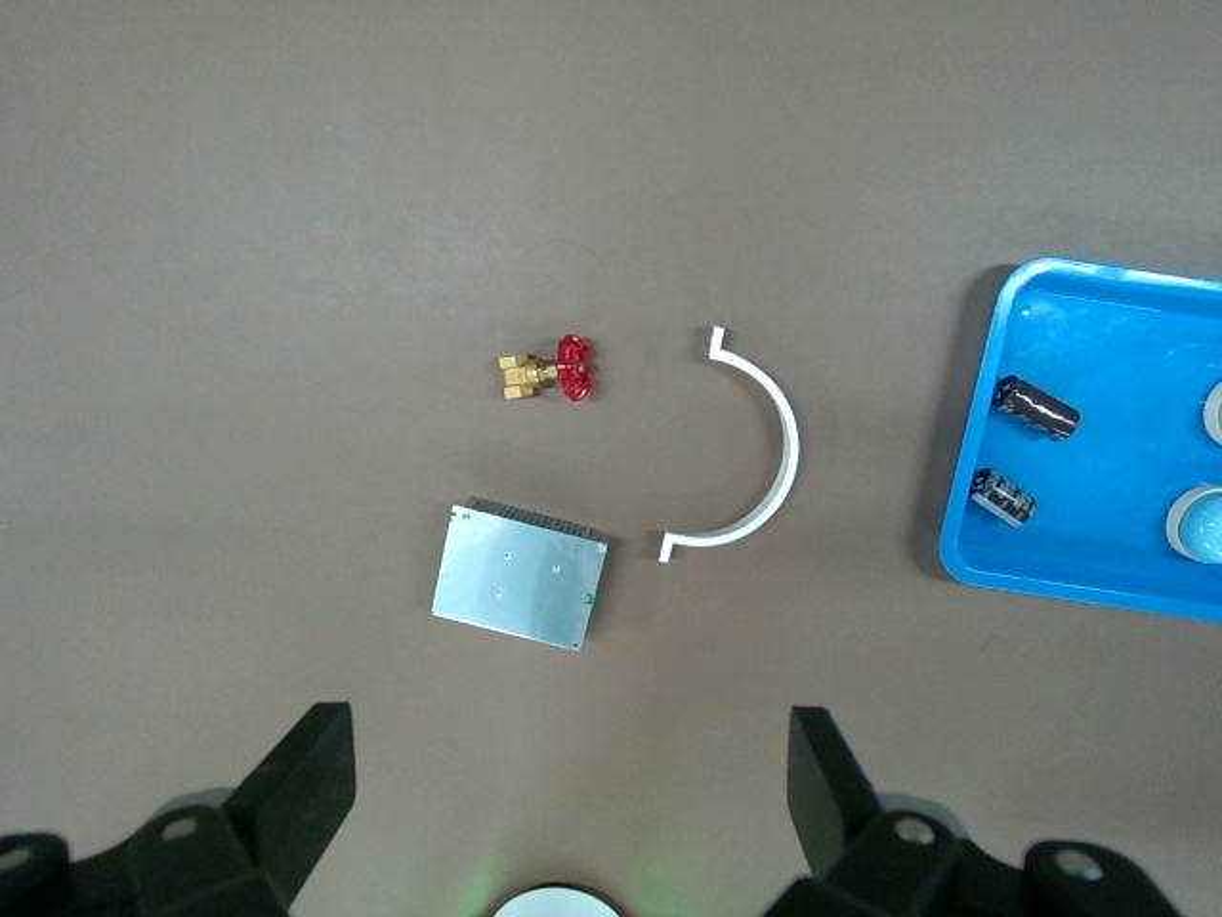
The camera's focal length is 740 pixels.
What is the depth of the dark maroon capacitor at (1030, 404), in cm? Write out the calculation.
Actual size: about 6.9 cm
Opposite edges: (998, 387), (1075, 429)
Size in the image = sqrt((1075 - 998)^2 + (429 - 387)^2) = 88 px
Distance from the camera = focal length * actual size / size in the image = 740 * 6.9 / 88 = 58.0 cm
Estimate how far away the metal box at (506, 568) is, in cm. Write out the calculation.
Actual size: about 12.8 cm
Opposite edges: (444, 553), (596, 591)
Size in the image = sqrt((596 - 444)^2 + (591 - 553)^2) = 157 px
Distance from the camera = focal length * actual size / size in the image = 740 * 12.8 / 157 = 60.3 cm
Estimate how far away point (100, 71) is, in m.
0.578
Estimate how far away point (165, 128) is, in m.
0.584
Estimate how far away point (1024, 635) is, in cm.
64.2
